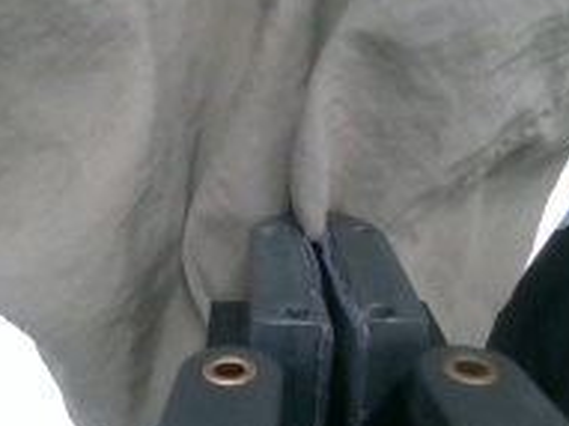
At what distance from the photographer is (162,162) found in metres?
0.11

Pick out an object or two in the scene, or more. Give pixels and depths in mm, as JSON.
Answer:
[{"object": "garment", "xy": [58, 55], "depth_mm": 101}]

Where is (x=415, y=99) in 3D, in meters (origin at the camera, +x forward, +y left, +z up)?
(0.121, -0.024, 0.021)

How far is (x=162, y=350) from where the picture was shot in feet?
0.41

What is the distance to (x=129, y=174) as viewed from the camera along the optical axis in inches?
4.10

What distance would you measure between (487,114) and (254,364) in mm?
75

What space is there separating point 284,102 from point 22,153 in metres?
0.05

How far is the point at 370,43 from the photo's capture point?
0.12 meters

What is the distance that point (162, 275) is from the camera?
117 millimetres

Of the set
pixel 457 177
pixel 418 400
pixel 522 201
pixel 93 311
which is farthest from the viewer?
pixel 522 201

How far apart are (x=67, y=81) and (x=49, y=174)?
0.60 inches

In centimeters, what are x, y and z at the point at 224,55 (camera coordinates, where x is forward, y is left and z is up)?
(12.5, 1.2, 3.0)

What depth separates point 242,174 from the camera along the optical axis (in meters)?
0.12

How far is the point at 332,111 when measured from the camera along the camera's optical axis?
121mm

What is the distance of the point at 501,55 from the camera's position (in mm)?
124

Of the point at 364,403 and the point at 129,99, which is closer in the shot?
the point at 364,403

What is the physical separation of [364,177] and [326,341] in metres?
0.05

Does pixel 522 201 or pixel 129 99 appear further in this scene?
pixel 522 201
